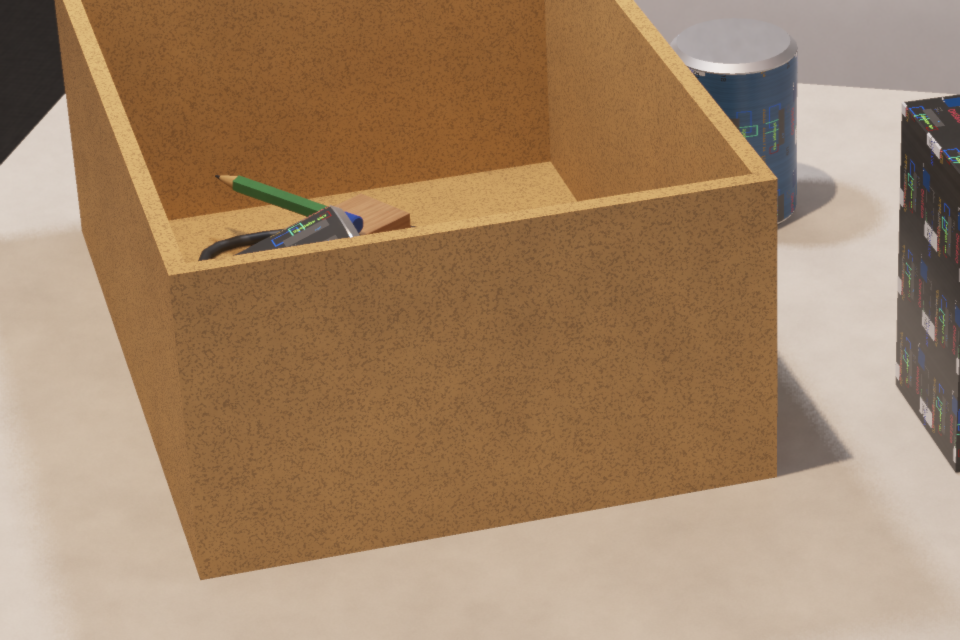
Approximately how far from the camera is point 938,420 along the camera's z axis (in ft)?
5.30

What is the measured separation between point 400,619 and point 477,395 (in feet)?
0.38

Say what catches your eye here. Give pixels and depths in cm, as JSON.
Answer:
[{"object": "pencil", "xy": [280, 198], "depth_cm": 180.2}]

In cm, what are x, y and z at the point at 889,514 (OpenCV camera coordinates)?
(20.5, 9.7, 157.1)

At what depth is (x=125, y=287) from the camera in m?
1.68

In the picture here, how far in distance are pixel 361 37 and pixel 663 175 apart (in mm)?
260

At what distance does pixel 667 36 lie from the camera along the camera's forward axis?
2.16m

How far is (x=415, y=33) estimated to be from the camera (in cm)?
187.3

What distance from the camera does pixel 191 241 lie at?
6.110 ft

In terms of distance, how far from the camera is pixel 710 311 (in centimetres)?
155.0

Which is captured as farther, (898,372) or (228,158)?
(228,158)

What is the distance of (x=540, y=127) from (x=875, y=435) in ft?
1.24

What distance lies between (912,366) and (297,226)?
332 mm

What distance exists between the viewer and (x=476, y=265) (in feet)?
4.93

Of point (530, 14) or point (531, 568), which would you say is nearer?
point (531, 568)

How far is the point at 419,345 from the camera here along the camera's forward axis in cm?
151.6

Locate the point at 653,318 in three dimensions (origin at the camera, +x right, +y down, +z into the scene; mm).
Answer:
(85, -1, 1543)

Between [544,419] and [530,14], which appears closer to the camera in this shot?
[544,419]
